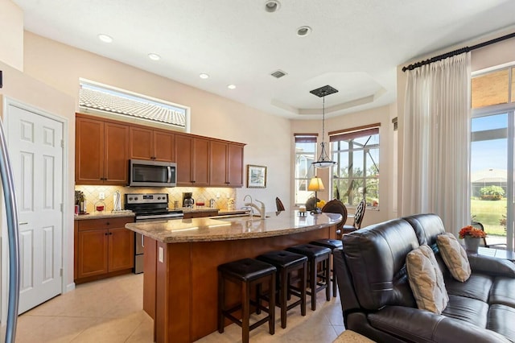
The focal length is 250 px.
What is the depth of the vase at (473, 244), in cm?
279.9
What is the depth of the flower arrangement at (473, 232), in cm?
280.7
